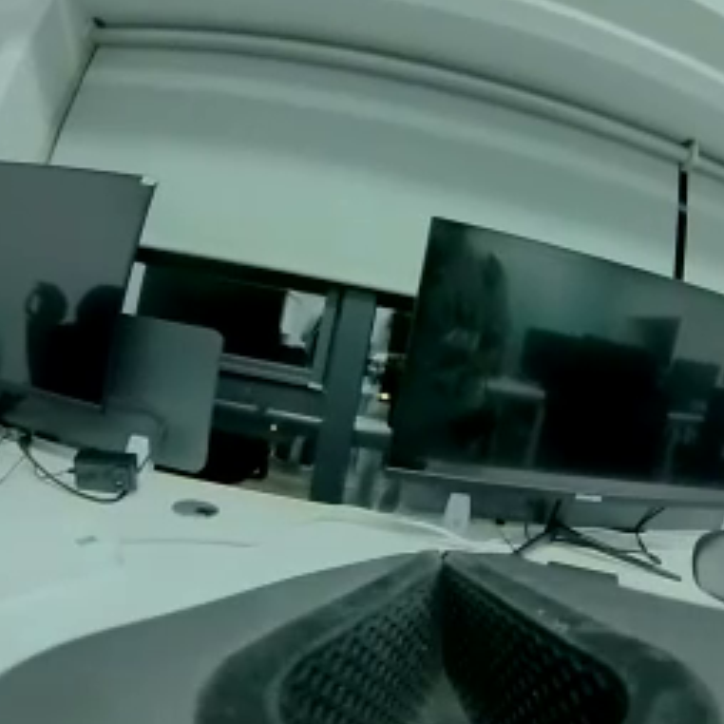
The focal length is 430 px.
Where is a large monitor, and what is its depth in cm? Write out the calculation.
Pixel: (571, 377)
Edge pixels: (555, 498), (604, 264)
Size in pixels = √((604 - 555)² + (498 - 264)²) = 239 px
Actual size ≈ 34.7 cm
Depth = focal length × actual size / size in pixels = 430 × 34.7 / 239 = 62.4 cm
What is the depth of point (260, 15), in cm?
84.9
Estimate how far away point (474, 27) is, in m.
0.833
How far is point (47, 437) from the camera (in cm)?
60.4
